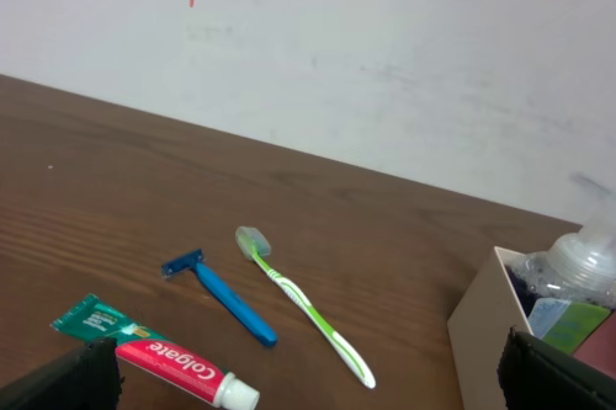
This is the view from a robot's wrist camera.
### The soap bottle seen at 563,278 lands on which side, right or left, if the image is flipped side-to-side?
left

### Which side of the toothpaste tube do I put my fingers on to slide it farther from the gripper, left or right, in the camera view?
right

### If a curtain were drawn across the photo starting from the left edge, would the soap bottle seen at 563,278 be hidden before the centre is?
no

